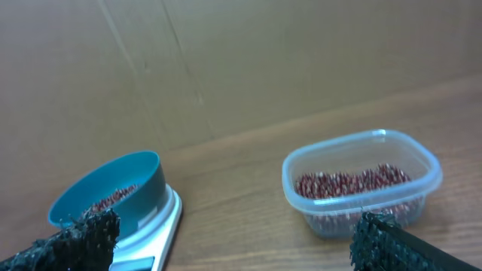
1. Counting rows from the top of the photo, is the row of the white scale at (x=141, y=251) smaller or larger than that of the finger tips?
Larger.
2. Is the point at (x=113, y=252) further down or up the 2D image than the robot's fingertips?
Down.
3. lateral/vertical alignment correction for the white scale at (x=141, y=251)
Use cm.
13.5 cm left; 21.3 cm down.
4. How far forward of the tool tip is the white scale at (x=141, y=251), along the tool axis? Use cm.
Approx. 16.3 cm.
